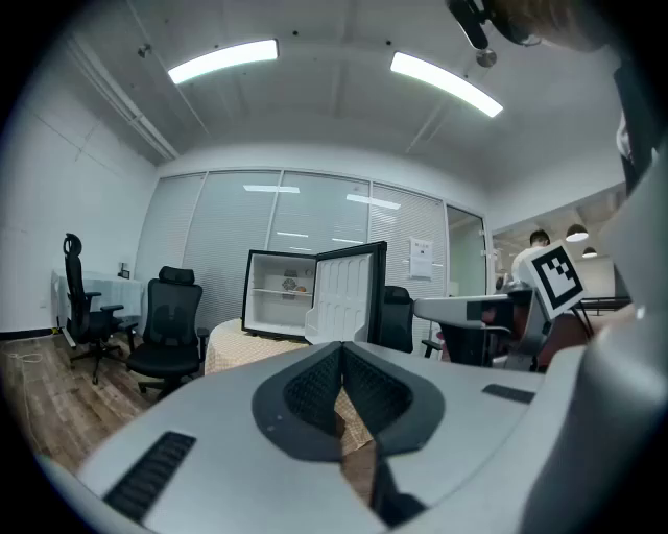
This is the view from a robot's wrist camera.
Camera distance of the egg near 301,289? Answer: Around 3.0 ft
Depth to the spot at 270,179, please. Answer: Around 5.6 ft
Which is nearer to the camera, would you say: the spot at 356,316 or the spot at 355,359? Answer: The spot at 355,359
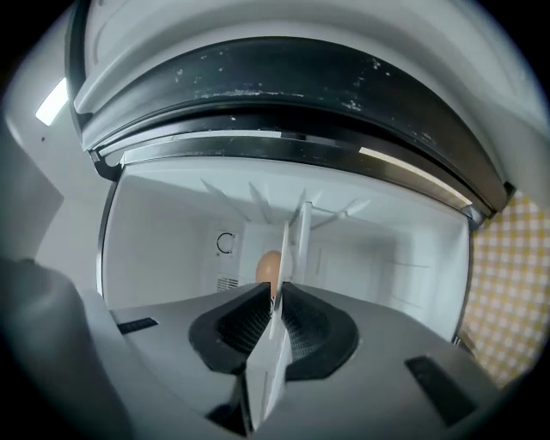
Camera distance of the spot at 222,182? Answer: Around 0.4 ft
Depth to the egg near 267,265, please. Answer: Around 0.5 ft
Which is nearer to the camera, would you say: the spot at 180,164 or the spot at 174,296? Answer: The spot at 180,164
